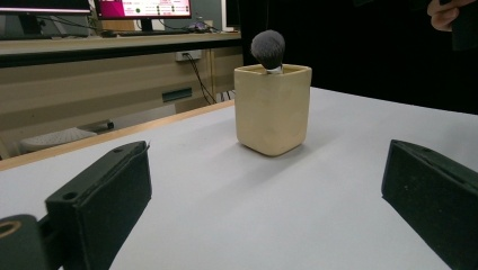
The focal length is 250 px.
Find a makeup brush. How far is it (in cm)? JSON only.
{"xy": [267, 46], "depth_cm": 25.1}
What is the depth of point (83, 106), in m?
1.260
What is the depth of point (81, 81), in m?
1.211
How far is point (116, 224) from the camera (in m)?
0.072
